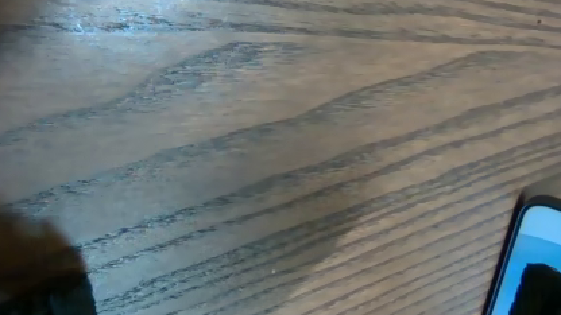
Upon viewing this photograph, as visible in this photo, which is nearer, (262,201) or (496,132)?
(262,201)

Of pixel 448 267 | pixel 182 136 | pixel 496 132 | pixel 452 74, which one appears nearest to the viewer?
pixel 182 136

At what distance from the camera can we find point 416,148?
0.445 feet

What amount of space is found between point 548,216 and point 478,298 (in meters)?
0.049

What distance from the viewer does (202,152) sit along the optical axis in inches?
3.95

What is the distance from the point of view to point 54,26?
7.6cm

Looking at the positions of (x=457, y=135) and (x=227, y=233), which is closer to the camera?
(x=227, y=233)

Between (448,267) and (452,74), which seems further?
(448,267)

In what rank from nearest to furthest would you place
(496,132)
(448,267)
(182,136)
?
(182,136) → (496,132) → (448,267)

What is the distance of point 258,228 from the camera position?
117mm

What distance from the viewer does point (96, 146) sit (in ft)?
0.289

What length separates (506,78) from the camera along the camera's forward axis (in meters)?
0.144

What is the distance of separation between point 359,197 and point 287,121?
0.038m

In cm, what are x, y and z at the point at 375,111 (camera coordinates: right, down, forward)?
(2.6, -1.3, 12.1)

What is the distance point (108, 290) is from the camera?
103 millimetres

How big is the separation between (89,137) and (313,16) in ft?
0.181

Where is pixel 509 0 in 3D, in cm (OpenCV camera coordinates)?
(6.9, -4.7, 12.9)

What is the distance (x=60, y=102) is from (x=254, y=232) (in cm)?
5.8

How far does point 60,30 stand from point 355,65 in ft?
0.221

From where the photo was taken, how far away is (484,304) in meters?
0.203

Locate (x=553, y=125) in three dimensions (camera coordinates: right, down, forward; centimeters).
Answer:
(10.8, -1.2, 17.0)

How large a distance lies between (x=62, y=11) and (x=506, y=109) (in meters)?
0.139

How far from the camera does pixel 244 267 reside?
0.395 feet
